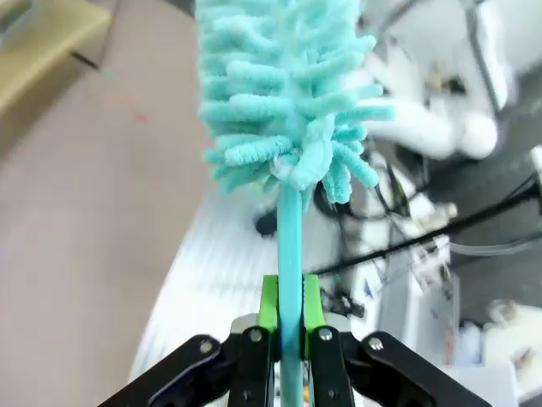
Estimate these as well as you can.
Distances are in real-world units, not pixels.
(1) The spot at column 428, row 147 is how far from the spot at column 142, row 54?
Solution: 30.3 inches
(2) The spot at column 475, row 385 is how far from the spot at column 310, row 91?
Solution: 22.1 inches
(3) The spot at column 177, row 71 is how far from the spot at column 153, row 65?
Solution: 2.7 inches
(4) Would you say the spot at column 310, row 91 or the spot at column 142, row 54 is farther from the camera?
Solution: the spot at column 142, row 54
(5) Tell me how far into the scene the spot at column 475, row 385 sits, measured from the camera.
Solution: 15.3 inches
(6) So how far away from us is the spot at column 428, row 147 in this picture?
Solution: 26.8 inches
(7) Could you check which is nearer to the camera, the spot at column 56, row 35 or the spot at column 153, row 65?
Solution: the spot at column 56, row 35
